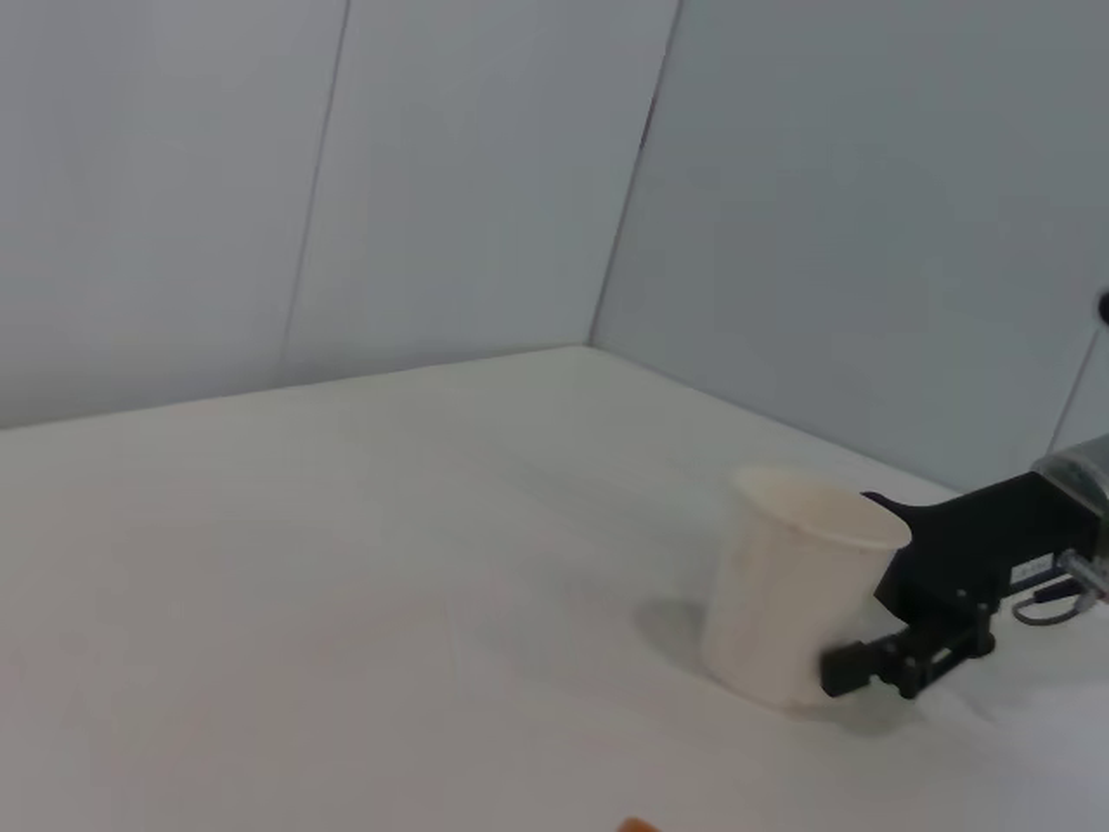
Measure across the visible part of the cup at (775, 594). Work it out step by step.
Actual size: about 9.9 cm
Endpoints: (730, 689), (831, 482)
Size in pixels = sqrt((831 - 730)^2 + (689 - 482)^2) = 230 px
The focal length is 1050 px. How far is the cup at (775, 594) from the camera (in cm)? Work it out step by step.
Depth = focal length * actual size / size in pixels = 1050 * 9.9 / 230 = 45.2 cm
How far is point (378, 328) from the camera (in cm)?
70.2
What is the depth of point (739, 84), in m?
0.88
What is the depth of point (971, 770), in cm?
43.3
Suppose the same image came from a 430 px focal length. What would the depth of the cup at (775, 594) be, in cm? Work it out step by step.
Depth = focal length * actual size / size in pixels = 430 * 9.9 / 230 = 18.5 cm
